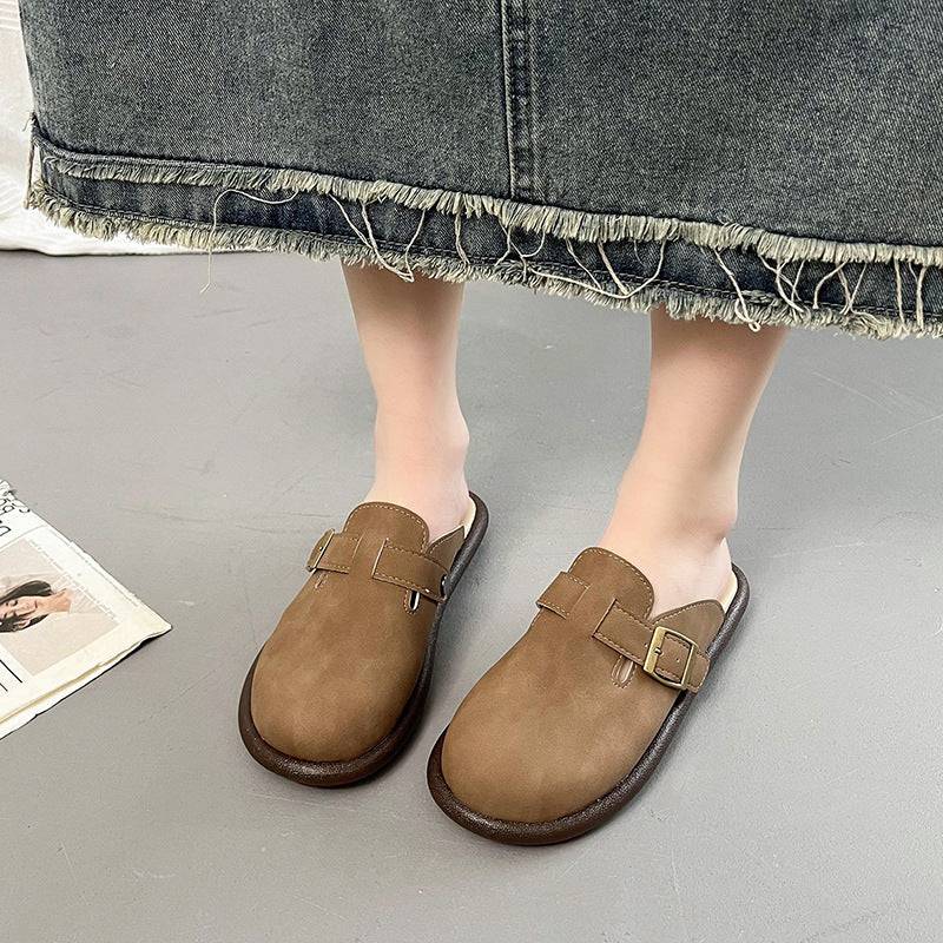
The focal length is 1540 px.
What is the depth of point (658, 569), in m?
0.878
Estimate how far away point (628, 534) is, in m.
0.877
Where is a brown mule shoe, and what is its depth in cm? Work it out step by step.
Position in the image: (579, 705)
Edges: (463, 825), (734, 566)
Apparent size = √((734 − 463)² + (825 − 566)²) = 375 px
Real size ≈ 20.8 cm
Depth = focal length × real size ÷ apparent size = 1540 × 20.8 ÷ 375 = 85.4 cm
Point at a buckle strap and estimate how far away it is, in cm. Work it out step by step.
Position in the image: (634, 637)
Edges: (548, 586), (704, 678)
Apparent size = √((704 − 548)² + (678 − 586)²) = 181 px
Real size ≈ 10.2 cm
Depth = focal length × real size ÷ apparent size = 1540 × 10.2 ÷ 181 = 86.8 cm
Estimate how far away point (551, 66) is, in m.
0.709
